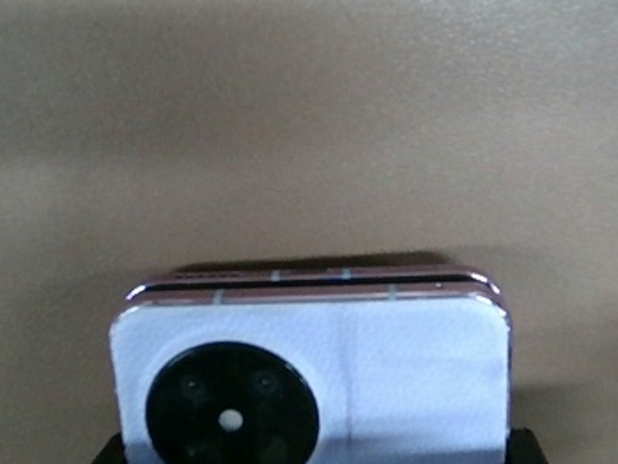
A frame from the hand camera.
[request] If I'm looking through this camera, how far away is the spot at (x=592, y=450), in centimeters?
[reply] 15.8 centimeters.
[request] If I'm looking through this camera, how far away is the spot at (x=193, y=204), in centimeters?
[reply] 13.8 centimeters.
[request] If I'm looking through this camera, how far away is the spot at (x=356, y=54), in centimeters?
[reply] 13.0 centimeters.
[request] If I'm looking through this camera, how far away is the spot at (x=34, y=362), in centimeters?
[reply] 14.8 centimeters.
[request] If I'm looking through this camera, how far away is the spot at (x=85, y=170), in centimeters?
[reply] 13.6 centimeters.
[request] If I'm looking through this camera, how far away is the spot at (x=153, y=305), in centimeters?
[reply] 12.9 centimeters.
